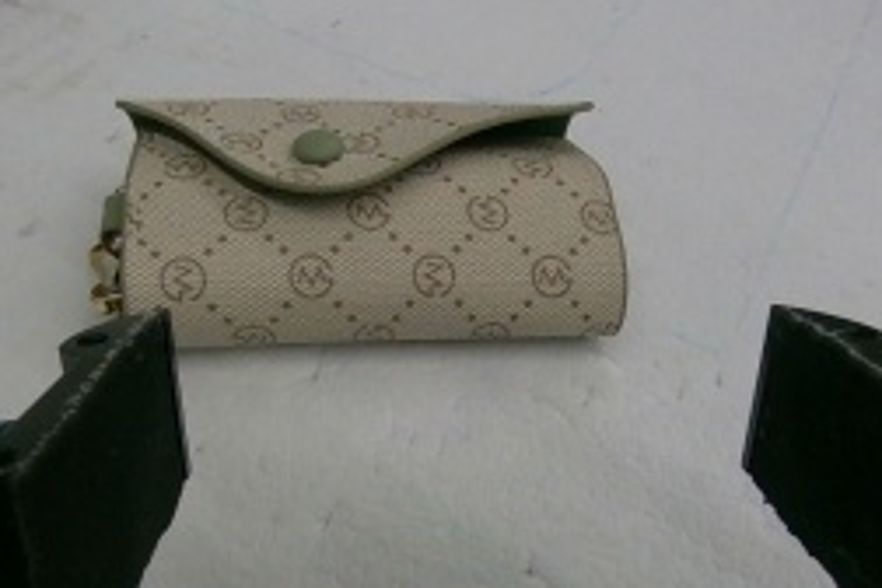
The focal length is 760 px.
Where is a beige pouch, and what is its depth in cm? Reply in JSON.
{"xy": [337, 222], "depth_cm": 14.9}
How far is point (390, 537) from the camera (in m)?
0.137
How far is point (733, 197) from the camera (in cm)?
20.1
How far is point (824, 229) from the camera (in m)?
0.196
